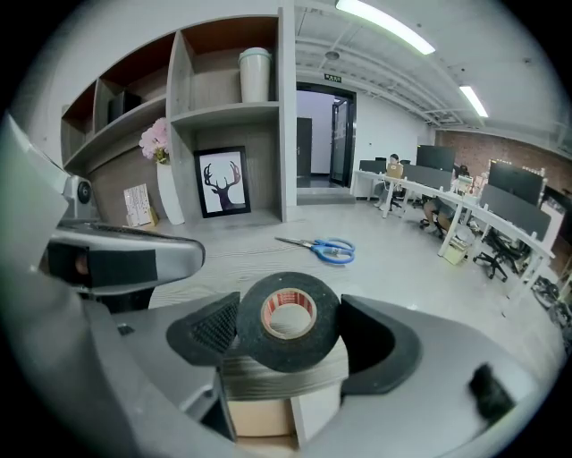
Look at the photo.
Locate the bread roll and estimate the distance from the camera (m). No bread roll in this image.
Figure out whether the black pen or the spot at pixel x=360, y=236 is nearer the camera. Not in the image.
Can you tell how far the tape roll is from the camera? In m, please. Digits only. 0.05
